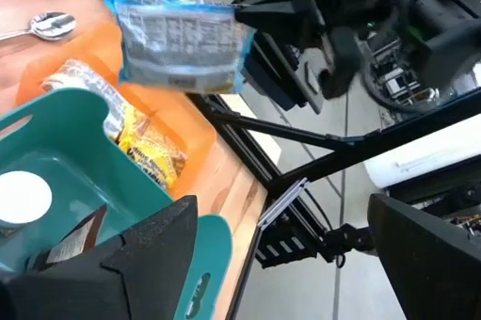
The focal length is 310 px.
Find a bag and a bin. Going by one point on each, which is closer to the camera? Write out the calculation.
Bag: at (179, 42), depth ≈ 30.6 cm
Bin: at (56, 122), depth ≈ 33.7 cm
Compare the depths: 30.6 < 33.7
Answer: bag
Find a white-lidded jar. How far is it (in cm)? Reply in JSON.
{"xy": [17, 197], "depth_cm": 24.1}
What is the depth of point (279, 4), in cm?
30.0
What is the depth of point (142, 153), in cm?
43.9
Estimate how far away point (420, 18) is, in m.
0.28
